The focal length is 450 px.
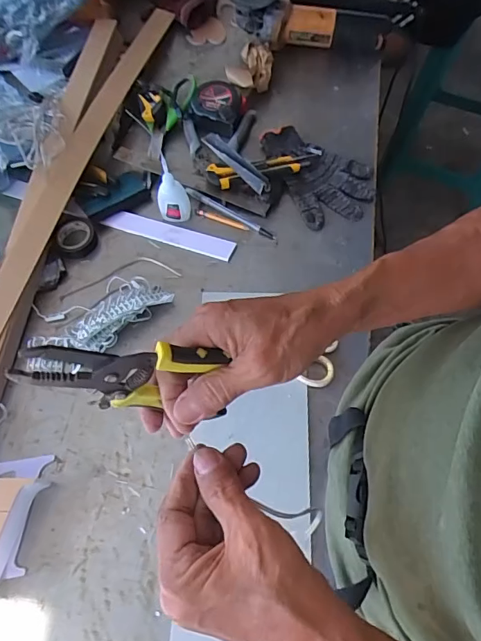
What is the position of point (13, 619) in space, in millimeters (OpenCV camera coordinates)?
(-231, 304, 460)

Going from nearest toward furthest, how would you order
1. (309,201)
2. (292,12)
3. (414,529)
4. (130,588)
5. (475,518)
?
(475,518) → (414,529) → (130,588) → (309,201) → (292,12)

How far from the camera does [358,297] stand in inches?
12.01

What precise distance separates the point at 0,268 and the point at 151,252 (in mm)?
198

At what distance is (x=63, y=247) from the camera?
63.5 cm

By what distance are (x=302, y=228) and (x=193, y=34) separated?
1.529 ft

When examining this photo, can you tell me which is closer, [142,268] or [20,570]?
[20,570]

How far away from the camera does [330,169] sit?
0.69 meters

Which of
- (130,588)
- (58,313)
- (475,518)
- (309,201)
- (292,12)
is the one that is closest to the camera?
(475,518)

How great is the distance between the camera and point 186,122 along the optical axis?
0.72 metres

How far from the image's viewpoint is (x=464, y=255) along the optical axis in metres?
0.34

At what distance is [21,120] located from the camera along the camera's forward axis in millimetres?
693

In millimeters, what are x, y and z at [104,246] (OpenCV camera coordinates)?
(-197, -107, 653)

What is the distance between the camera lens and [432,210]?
1665mm

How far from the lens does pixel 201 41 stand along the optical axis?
2.732ft

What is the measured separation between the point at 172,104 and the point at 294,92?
208mm

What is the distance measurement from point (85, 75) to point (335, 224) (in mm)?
455

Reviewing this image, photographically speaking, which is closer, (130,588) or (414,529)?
(414,529)

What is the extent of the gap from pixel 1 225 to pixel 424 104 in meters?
1.41

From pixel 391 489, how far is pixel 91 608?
0.35 m

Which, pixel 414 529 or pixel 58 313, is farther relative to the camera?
pixel 58 313

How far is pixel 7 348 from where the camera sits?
57.7 centimetres

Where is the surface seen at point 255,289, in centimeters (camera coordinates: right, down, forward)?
(2.0, -4.2, 61.1)
